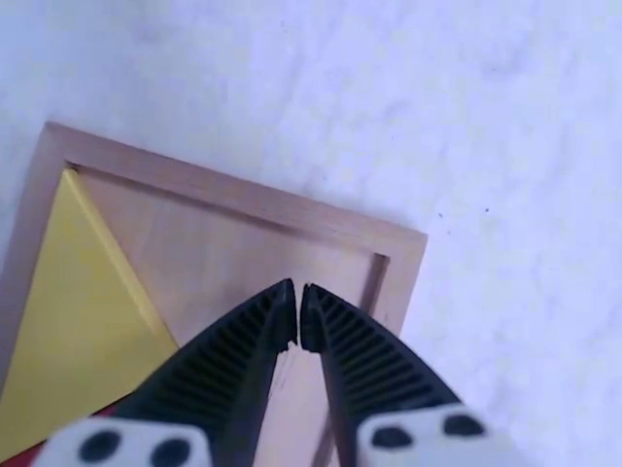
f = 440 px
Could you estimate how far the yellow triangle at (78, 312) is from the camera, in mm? 138 mm or so.
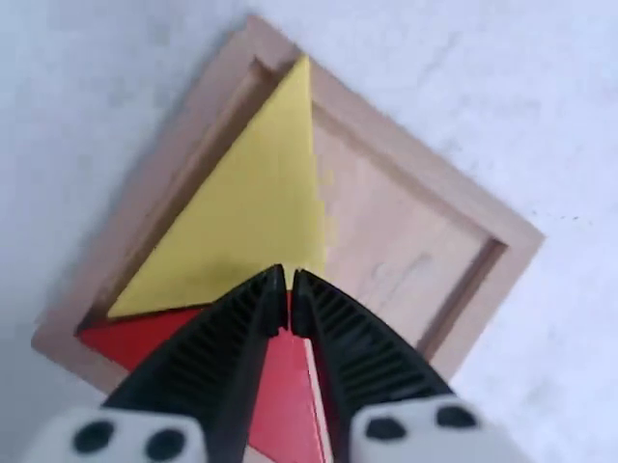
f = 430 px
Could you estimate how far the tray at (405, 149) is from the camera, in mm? 145 mm or so.
